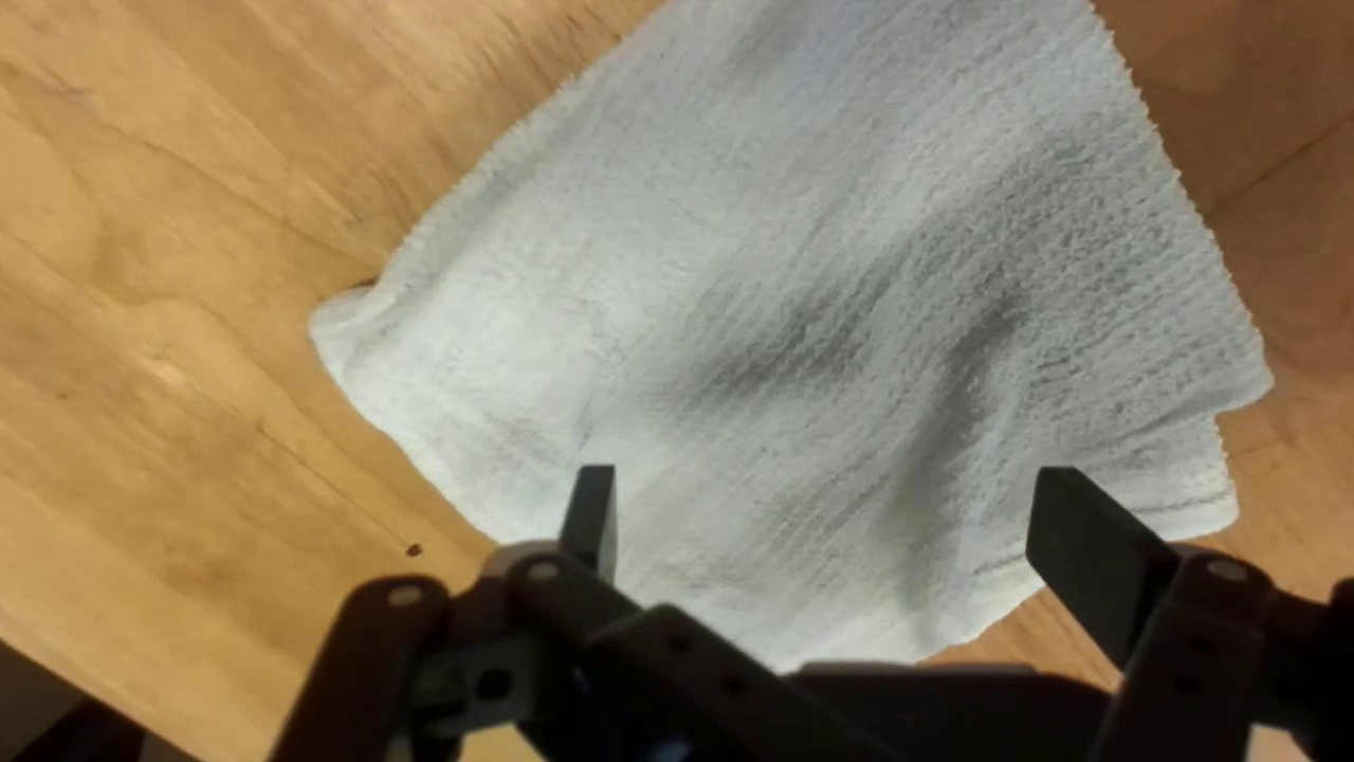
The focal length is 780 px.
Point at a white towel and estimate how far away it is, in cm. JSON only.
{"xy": [783, 319], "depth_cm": 20.1}
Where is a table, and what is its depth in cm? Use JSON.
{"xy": [160, 402], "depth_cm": 23.7}
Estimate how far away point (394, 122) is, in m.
0.197
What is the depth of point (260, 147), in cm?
20.0
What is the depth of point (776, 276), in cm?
19.6
